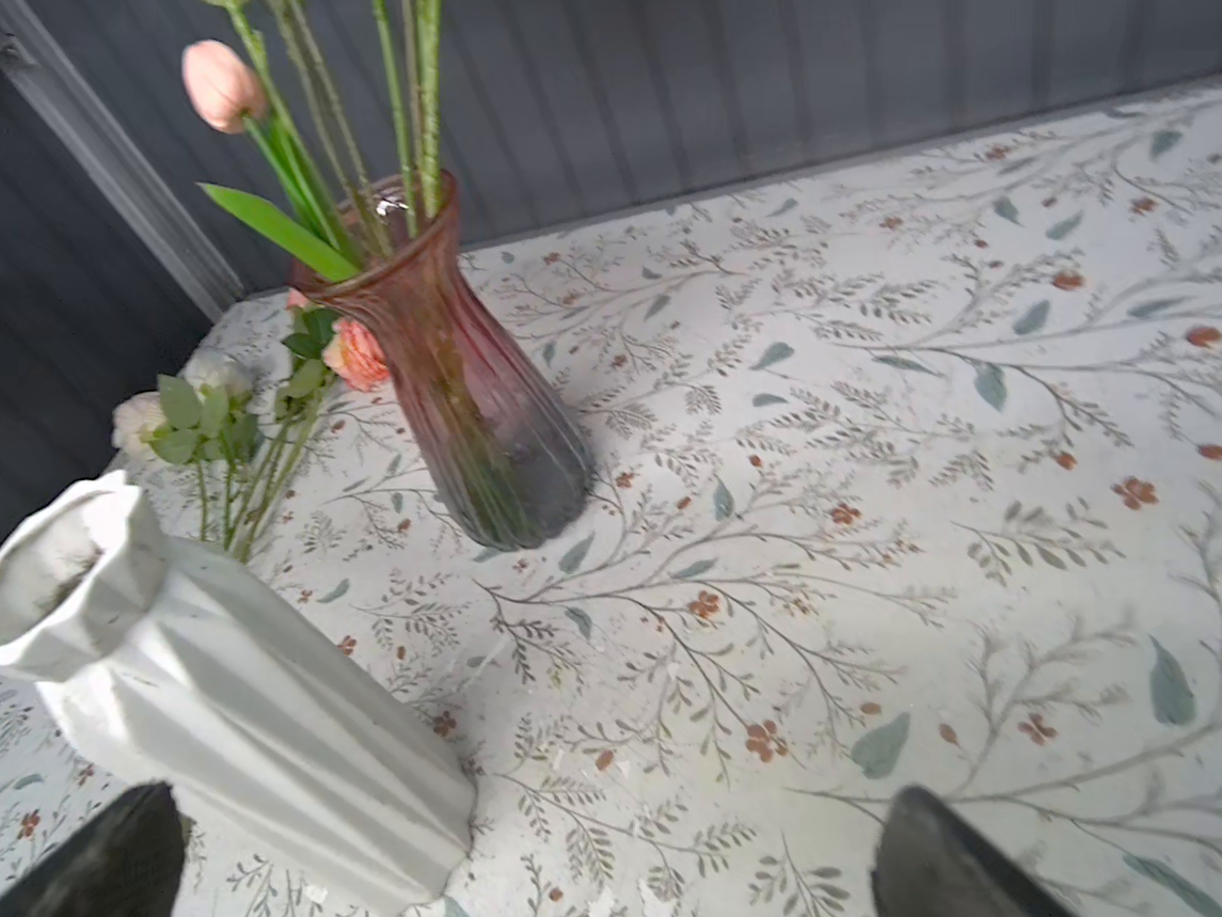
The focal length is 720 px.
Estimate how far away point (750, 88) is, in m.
0.62
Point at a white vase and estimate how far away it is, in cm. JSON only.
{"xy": [199, 690], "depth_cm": 24.1}
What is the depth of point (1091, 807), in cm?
27.4
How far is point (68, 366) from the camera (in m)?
0.84
